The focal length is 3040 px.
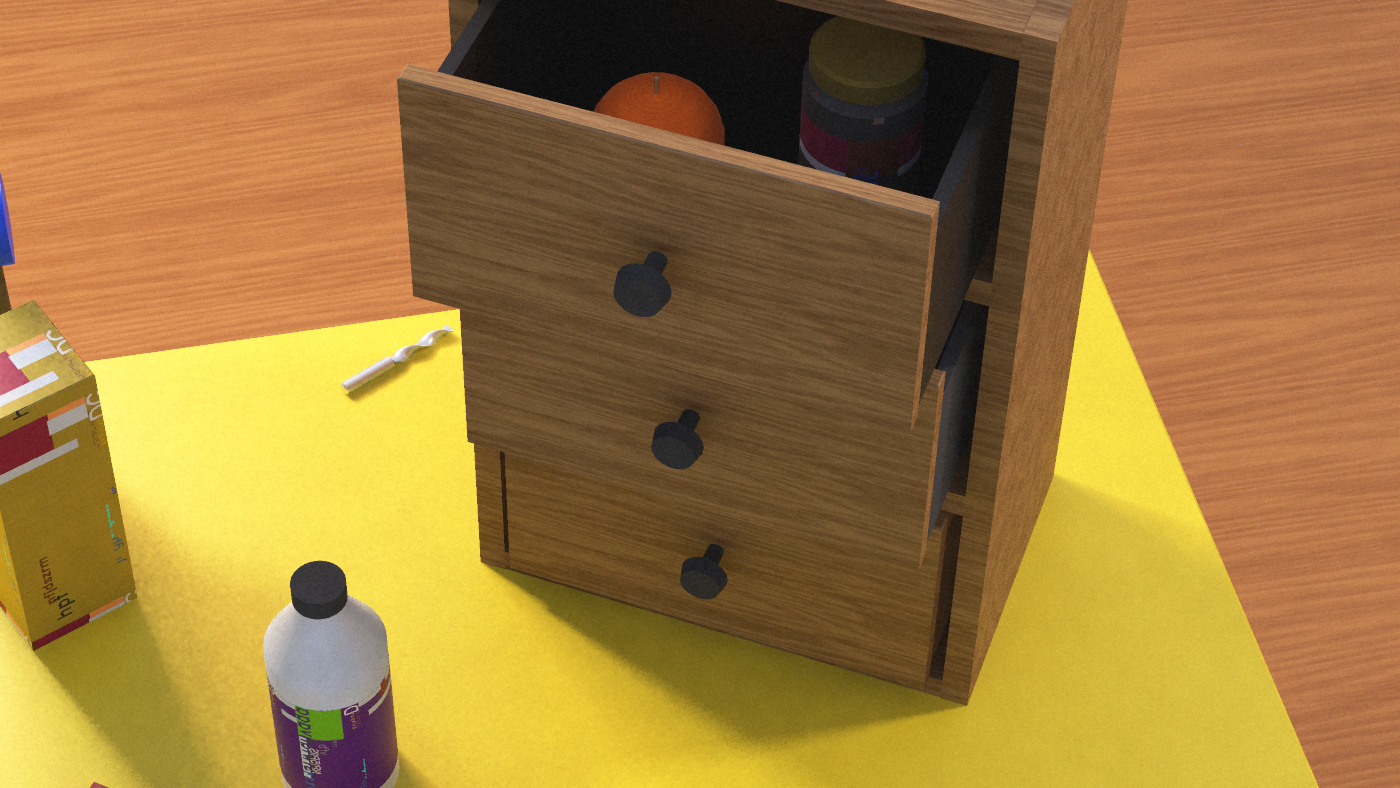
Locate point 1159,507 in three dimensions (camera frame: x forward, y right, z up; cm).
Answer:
(189.7, 28.7, -7.1)

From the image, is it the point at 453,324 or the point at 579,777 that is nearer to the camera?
the point at 579,777

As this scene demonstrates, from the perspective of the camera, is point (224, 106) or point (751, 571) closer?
point (751, 571)

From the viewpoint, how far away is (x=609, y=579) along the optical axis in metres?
1.805

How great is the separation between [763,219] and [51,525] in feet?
1.816

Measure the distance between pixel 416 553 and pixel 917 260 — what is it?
0.575 m

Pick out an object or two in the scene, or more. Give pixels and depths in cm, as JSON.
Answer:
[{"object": "jar", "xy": [864, 104], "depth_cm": 149.6}]

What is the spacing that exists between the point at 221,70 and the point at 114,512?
1464 millimetres

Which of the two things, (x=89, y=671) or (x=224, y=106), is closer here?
(x=89, y=671)

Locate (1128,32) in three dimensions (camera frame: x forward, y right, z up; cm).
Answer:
(323.4, 45.6, 38.5)

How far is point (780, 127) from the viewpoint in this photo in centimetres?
161.0

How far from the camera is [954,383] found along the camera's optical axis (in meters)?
1.577

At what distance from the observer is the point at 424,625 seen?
182.4 cm

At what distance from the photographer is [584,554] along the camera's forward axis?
5.894 ft

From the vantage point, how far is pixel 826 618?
175.9 centimetres

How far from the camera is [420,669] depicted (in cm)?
180.2

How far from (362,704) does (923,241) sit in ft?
1.549

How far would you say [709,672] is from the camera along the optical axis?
1.804m
